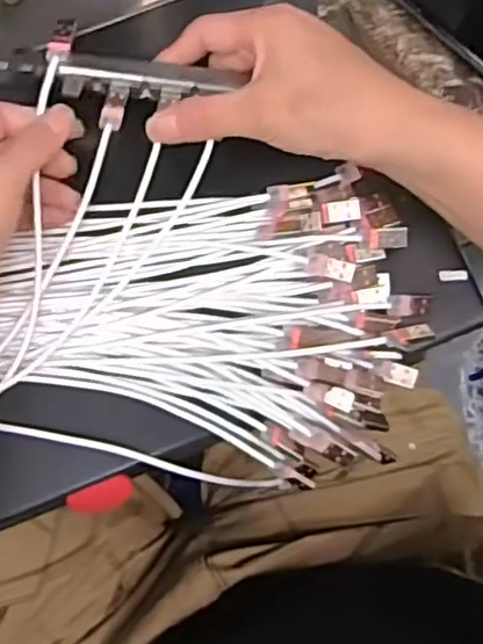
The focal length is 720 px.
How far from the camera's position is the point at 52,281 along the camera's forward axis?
40.2 centimetres

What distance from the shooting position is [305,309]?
1.352 feet

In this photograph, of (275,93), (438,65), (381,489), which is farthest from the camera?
(381,489)

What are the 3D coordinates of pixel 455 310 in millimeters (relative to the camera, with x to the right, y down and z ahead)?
(123, -9, 426)

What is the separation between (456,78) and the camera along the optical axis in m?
0.44

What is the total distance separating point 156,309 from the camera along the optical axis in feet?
1.33

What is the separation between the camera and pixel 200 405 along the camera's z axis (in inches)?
16.18

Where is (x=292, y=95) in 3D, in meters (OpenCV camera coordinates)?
(0.025, -0.114, 0.355)

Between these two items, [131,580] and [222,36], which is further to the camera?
[131,580]

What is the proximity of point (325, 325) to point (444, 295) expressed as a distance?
7.5 centimetres

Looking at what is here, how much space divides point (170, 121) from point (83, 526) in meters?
0.34

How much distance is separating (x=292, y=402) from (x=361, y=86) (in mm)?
174

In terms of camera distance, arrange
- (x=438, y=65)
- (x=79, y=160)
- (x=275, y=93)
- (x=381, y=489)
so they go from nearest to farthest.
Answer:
(x=275, y=93) < (x=79, y=160) < (x=438, y=65) < (x=381, y=489)

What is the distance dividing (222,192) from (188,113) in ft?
0.23

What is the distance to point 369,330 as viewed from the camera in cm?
40.9

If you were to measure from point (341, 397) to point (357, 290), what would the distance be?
0.197 ft

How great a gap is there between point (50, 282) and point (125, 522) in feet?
0.90

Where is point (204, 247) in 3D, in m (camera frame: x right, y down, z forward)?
(-0.022, -0.044, 0.410)

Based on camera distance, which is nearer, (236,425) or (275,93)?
(275,93)

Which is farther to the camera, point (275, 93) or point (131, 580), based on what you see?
point (131, 580)

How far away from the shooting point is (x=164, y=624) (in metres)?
0.52

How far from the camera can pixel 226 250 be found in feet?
1.35

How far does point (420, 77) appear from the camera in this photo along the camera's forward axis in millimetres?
435
